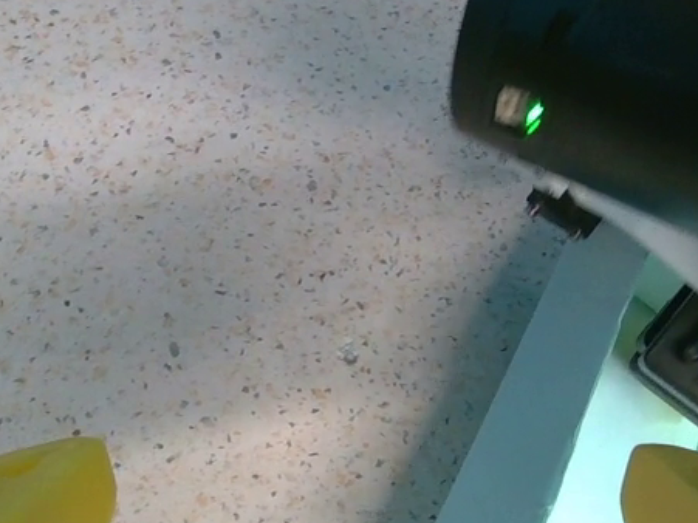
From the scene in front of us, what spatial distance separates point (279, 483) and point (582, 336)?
113mm

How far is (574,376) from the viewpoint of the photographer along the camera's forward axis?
0.574 feet

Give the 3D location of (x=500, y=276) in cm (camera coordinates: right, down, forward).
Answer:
(6.4, 0.6, 25.3)

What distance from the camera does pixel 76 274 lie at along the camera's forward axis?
221 mm

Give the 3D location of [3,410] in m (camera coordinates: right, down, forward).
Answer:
(-0.115, 0.050, 0.202)

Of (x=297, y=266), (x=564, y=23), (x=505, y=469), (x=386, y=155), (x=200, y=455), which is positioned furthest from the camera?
(x=386, y=155)

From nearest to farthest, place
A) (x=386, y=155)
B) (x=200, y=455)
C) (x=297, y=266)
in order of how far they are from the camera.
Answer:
(x=200, y=455) < (x=297, y=266) < (x=386, y=155)

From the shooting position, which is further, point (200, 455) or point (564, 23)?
point (200, 455)

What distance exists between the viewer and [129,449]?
20.5 cm

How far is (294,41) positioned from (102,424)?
0.18 m

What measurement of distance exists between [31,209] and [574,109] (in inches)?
8.08

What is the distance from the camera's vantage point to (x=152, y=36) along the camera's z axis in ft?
0.86

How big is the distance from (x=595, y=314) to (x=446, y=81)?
5.71 inches

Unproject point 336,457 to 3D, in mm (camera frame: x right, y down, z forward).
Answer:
(-4, 70, 217)

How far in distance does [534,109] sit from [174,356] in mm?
165

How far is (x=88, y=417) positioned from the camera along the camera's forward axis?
20.6cm

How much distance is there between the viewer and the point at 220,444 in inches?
8.30

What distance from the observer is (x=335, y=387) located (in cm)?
22.5

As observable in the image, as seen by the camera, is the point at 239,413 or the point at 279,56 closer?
the point at 239,413

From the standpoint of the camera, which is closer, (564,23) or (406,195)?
(564,23)

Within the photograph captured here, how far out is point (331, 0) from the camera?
11.26 inches

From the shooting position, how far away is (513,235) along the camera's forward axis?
261 millimetres
